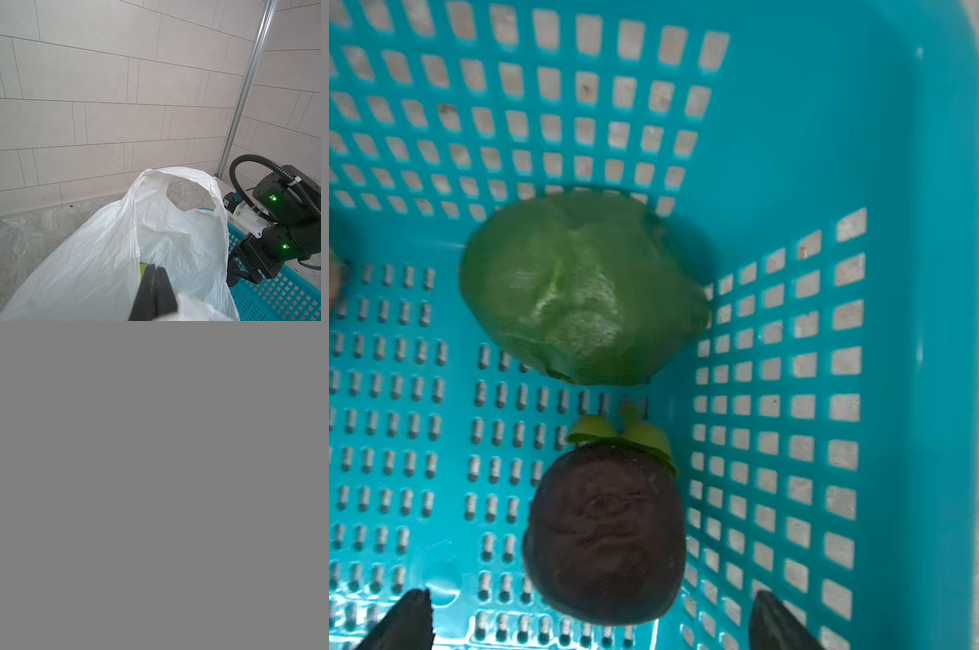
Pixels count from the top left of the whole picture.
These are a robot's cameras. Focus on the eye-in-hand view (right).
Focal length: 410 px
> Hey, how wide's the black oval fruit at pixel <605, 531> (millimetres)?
The black oval fruit at pixel <605, 531>: about 50 mm.
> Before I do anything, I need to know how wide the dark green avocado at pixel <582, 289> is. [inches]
I'd put it at 2.7 in.
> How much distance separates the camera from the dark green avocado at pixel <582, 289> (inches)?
Around 5.0 in.
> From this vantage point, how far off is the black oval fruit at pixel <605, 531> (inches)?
Around 5.1 in.
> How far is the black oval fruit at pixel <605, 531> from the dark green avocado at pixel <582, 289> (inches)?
My estimate is 2.8 in.
